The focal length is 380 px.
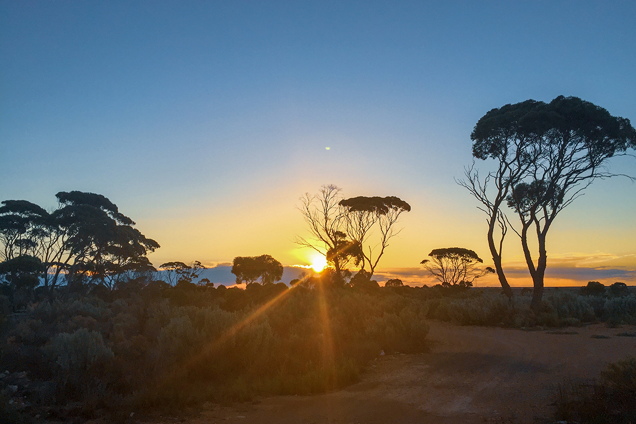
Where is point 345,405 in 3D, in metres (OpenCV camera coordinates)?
(0.49, 3.43, 6.81)

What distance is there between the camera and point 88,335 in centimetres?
759

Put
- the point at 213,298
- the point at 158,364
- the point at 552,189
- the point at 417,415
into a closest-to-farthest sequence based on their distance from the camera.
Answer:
the point at 417,415
the point at 158,364
the point at 552,189
the point at 213,298

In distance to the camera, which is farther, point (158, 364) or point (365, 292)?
point (365, 292)

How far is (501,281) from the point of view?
783 inches

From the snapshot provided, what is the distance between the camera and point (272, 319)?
42.7ft

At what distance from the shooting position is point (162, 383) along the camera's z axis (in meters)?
7.08

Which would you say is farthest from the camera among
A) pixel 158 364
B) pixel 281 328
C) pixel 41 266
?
pixel 41 266

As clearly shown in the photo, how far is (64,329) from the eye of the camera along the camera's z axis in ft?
34.1

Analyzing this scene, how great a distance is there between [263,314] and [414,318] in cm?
536

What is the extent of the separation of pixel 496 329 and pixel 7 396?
53.4 feet

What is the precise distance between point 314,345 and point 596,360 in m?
6.83

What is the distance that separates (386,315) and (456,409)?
24.1 feet

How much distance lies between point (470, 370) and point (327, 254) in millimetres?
24891

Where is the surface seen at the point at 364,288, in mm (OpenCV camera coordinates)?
(3564, 5779, 29125)

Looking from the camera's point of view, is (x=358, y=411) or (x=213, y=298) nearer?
(x=358, y=411)

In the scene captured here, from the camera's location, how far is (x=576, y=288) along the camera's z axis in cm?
5666

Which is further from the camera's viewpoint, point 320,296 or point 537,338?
point 320,296

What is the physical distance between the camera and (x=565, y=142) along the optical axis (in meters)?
18.6

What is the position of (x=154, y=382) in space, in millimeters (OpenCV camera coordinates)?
(-3031, 3159, 7105)

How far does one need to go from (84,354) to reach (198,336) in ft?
7.40

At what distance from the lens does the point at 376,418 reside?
6070 millimetres

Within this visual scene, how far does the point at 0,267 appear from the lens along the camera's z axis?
29172 millimetres
